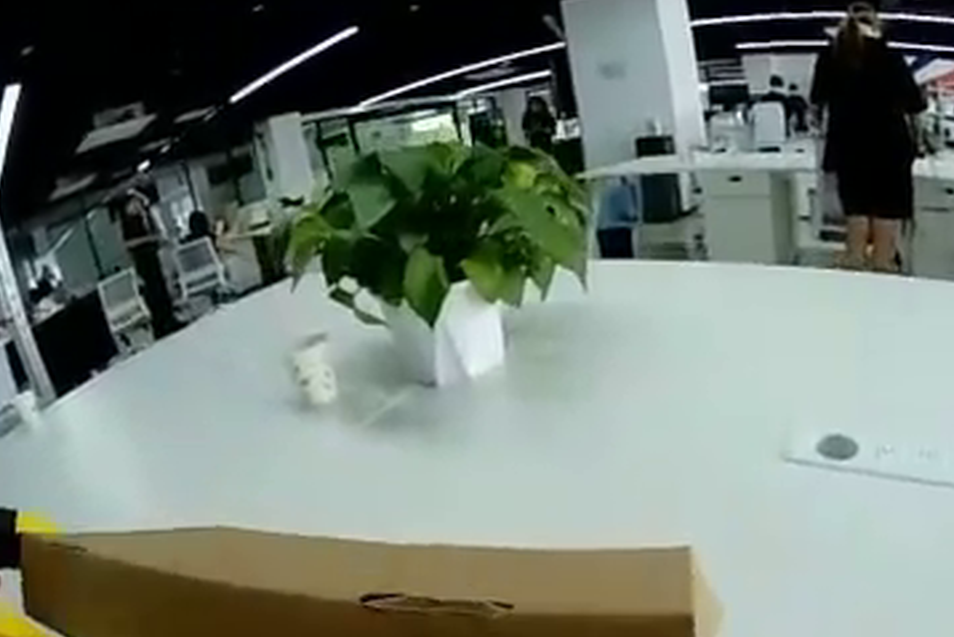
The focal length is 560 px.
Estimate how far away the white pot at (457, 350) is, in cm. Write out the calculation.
Physical size: about 13.4 cm
Edge pixels: (398, 350), (500, 320)
Size in pixels = sqrt((500 - 398)^2 + (350 - 320)^2) = 106 px
Depth = focal length * physical size / size in pixels = 560 * 13.4 / 106 = 70.8 cm
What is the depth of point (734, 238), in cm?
298.8
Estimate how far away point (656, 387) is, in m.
0.606
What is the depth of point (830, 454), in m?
0.440
